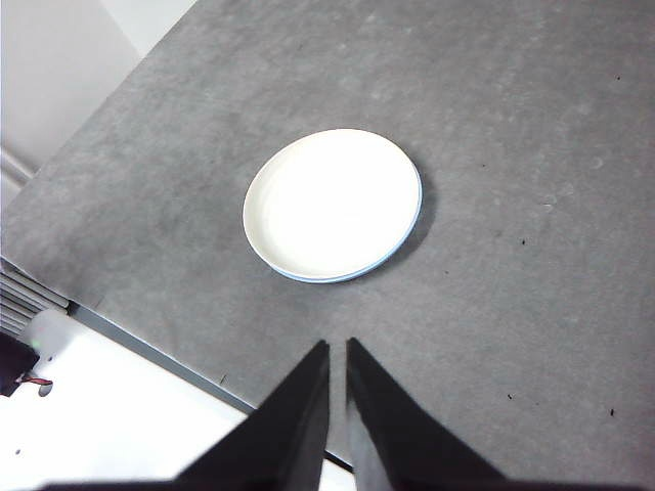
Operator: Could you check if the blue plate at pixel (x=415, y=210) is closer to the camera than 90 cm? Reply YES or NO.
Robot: YES
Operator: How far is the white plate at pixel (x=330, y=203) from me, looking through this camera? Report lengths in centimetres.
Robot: roughly 53.7 cm
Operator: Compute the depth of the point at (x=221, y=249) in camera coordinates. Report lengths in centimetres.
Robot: roughly 56.4 cm
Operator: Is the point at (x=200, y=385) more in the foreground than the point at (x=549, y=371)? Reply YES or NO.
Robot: NO
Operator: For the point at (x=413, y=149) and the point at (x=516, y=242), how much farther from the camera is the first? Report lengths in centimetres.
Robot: roughly 10.5 cm
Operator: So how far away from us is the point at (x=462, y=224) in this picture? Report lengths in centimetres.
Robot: roughly 47.8 cm
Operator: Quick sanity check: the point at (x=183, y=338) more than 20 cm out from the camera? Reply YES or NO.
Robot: YES
